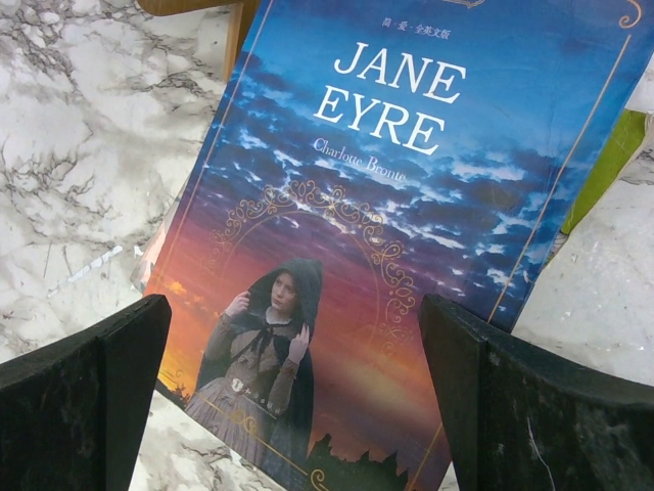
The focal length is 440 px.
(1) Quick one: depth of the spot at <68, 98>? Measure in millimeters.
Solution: 364 mm
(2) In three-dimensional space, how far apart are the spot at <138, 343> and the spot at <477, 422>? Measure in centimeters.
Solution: 8.8 cm
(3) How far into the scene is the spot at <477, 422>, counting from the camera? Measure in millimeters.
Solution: 100 mm
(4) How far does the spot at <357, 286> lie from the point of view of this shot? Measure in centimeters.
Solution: 16.1 cm
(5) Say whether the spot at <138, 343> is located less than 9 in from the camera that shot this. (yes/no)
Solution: yes
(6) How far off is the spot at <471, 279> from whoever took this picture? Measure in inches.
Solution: 5.7 in
